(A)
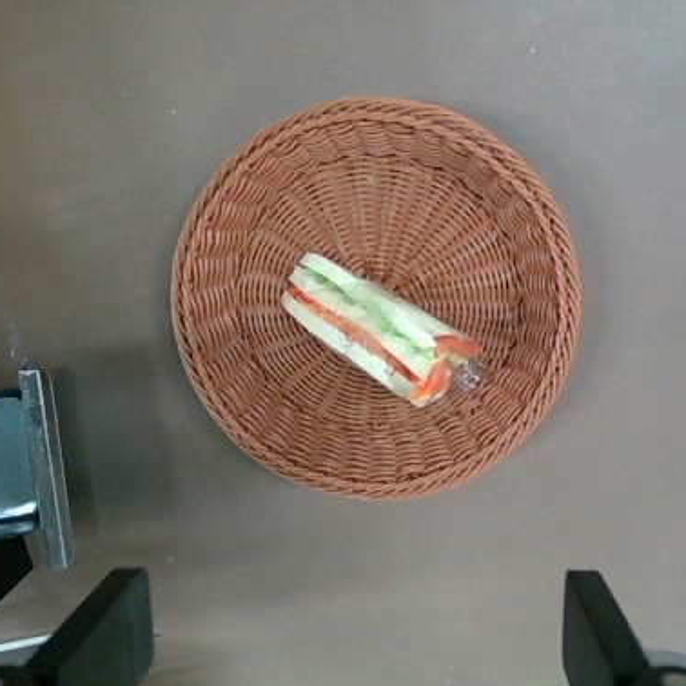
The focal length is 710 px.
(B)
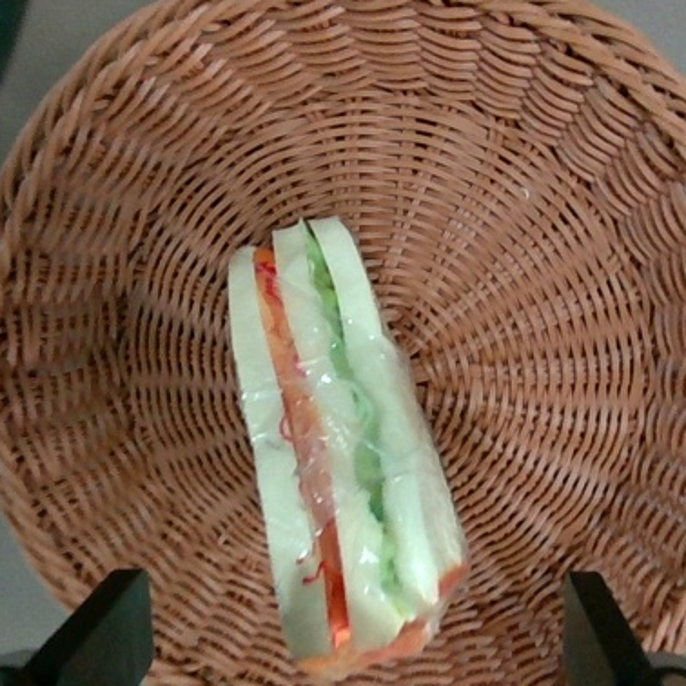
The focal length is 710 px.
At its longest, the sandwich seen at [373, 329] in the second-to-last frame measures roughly 159 mm.
